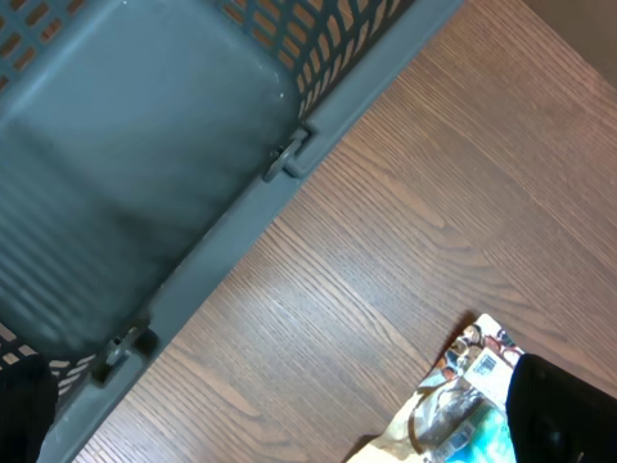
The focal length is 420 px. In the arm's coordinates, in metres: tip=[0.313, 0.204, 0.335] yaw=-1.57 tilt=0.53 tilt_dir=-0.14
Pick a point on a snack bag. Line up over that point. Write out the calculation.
Snack bag: at (451, 405)
Going straight down, the gripper lands at: (231, 288)
Gap right in the picture ~ 0.233 m
Gap up in the picture ~ -0.123 m
Picture right, in the arm's axes = (cos(yaw), sin(yaw)) = (cos(-1.57), sin(-1.57)) = (0.001, -1.000)
Picture up, in the arm's axes = (-sin(yaw), cos(yaw)) = (1.000, 0.001)
Move = gap right * picture right + gap up * picture up = 0.233 * (0.001, -1.000) + (-0.123) * (1.000, 0.001) = (-0.123, -0.233) m
Target = tip + move = (0.313, 0.204) + (-0.123, -0.233) = (0.190, -0.029) m
Distance to move = sqrt((-0.123)**2 + (-0.233)**2) = 0.263 m
Lined up before moving (within 0.02 m)? 0.263 >= 0.02, so no
